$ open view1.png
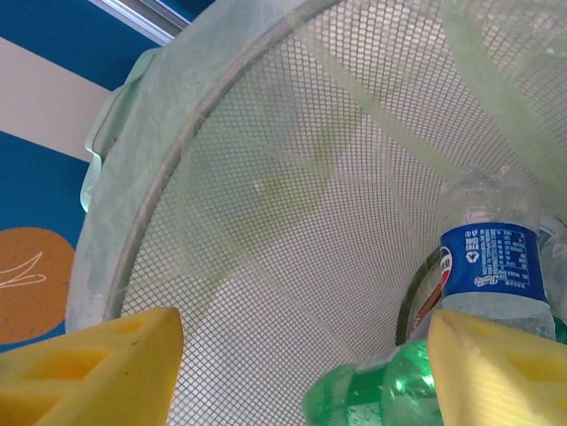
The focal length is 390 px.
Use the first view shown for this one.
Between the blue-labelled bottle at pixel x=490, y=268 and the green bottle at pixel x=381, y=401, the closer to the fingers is the green bottle.
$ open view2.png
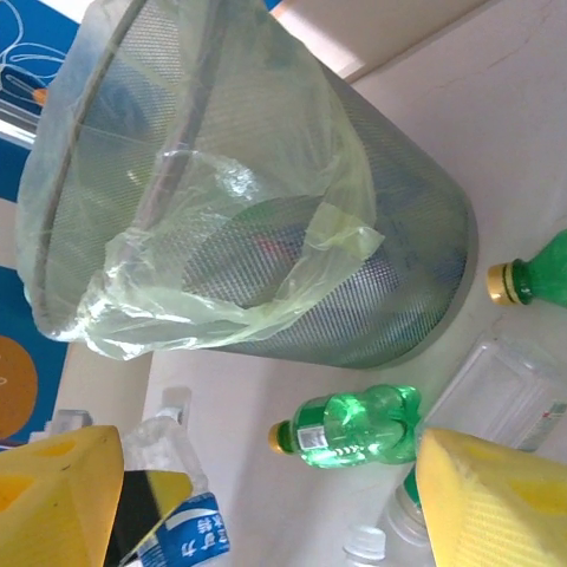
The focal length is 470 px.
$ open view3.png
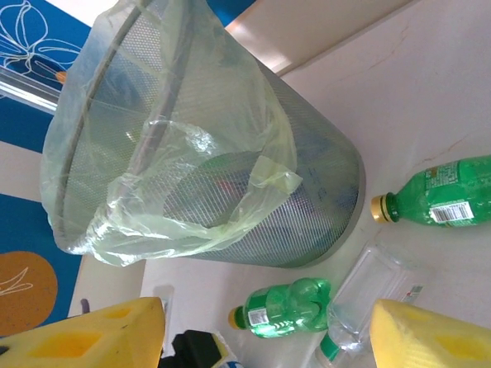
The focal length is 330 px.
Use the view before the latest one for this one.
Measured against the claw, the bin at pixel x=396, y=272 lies right.
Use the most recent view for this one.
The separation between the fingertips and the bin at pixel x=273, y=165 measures 19.1 centimetres.
